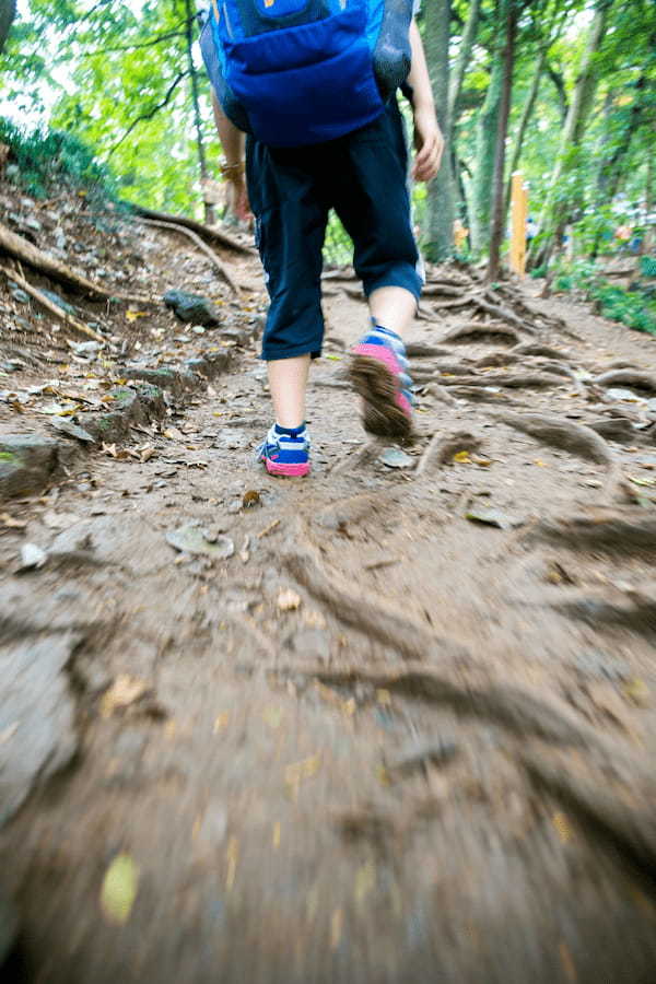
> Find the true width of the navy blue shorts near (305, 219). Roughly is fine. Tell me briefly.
The navy blue shorts near (305, 219) is roughly 39 cm across.
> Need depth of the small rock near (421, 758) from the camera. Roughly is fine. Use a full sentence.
From where the picture was taken, the small rock near (421, 758) is about 71 cm away.
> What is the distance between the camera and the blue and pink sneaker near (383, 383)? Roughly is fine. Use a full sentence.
The camera sees the blue and pink sneaker near (383, 383) at a depth of 125 cm.
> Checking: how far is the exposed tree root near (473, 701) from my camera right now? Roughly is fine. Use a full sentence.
The camera sees the exposed tree root near (473, 701) at a depth of 77 cm.
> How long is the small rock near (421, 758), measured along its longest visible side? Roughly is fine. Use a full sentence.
Based on the photo, the length of the small rock near (421, 758) is estimated at 9 cm.
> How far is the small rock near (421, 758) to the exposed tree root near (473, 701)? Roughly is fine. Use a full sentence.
From the small rock near (421, 758) to the exposed tree root near (473, 701) it is 10 cm.
